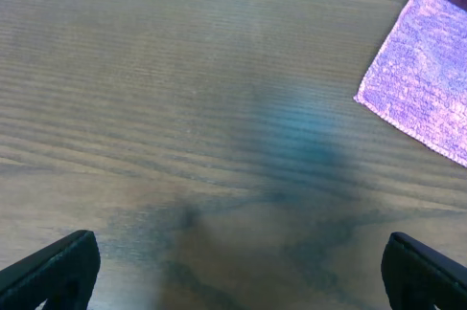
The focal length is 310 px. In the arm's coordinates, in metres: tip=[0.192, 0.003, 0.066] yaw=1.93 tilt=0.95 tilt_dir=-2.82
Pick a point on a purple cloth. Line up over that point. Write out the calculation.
Purple cloth: at (452, 83)
Spot straight below the gripper: (227, 272)
Error right in the image ≈ 0.163 m
Error up in the image ≈ 0.129 m
Image right, in the arm's axes = (cos(yaw), sin(yaw)) = (cos(1.93), sin(1.93)) = (-0.352, 0.936)
Image up, in the arm's axes = (-sin(yaw), cos(yaw)) = (-0.936, -0.352)
Move = error right · image right + error up · image up = 0.163 · (-0.352, 0.936) + 0.129 · (-0.936, -0.352) = (-0.178, 0.107) m
Target = tip + move = (0.192, 0.003) + (-0.178, 0.107) = (0.014, 0.110) m
Distance to move = √((-0.178)² + 0.107²) = 0.208 m
Lined up before moving (within 0.02 m)? 0.208 ≥ 0.02, so no
